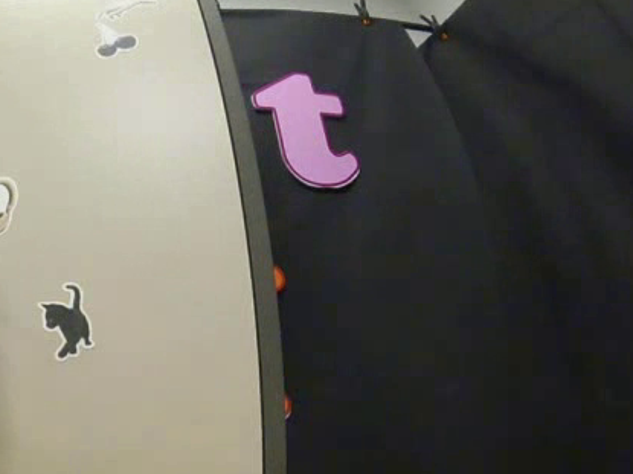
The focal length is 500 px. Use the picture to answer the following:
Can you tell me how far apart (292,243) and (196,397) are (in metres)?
0.546

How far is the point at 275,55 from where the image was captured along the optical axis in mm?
988

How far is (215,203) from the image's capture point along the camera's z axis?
366 mm

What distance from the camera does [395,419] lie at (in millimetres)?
822

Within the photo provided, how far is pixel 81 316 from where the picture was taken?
308 millimetres

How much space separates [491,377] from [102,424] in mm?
822

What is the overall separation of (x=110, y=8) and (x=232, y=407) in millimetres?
426

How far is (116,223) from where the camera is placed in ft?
1.105

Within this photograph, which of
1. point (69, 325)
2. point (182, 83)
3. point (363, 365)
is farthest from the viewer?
point (363, 365)

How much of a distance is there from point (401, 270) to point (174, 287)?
630 mm

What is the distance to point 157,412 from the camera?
1.004 feet

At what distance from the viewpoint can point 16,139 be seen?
0.334m

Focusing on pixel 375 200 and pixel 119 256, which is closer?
pixel 119 256

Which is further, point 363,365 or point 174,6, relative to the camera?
point 363,365

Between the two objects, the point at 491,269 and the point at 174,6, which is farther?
the point at 491,269

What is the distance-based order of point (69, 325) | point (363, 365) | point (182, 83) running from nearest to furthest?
1. point (69, 325)
2. point (182, 83)
3. point (363, 365)

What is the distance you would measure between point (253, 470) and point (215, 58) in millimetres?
389

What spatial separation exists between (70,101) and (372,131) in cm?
71.8

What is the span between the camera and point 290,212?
0.867 metres

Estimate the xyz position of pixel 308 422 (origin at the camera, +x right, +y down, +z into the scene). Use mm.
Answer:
(6, 346, 770)

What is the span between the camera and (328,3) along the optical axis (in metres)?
1.690

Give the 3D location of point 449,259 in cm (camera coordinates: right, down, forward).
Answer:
(27.2, 4.1, 95.3)

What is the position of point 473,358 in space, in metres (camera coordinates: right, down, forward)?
(0.331, 0.245, 0.908)
